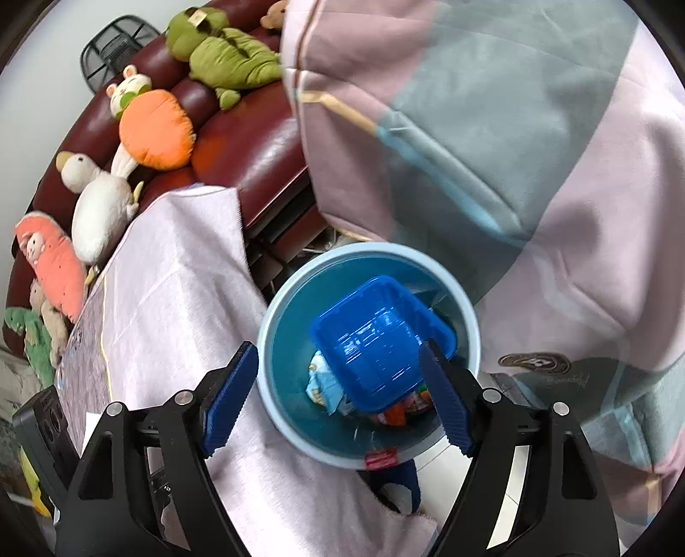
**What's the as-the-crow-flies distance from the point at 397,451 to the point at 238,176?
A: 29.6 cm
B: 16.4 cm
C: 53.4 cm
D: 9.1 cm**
C: 53.4 cm

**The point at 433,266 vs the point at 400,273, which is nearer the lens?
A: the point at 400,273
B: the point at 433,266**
B: the point at 433,266

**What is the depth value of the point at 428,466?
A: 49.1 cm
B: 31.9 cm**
A: 49.1 cm

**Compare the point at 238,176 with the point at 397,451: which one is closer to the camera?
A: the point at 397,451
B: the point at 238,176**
A: the point at 397,451

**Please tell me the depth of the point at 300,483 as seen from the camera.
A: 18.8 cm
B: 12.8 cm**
A: 18.8 cm

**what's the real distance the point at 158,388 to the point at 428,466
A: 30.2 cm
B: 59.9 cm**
B: 59.9 cm

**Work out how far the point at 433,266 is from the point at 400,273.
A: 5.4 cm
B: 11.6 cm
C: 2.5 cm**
A: 5.4 cm

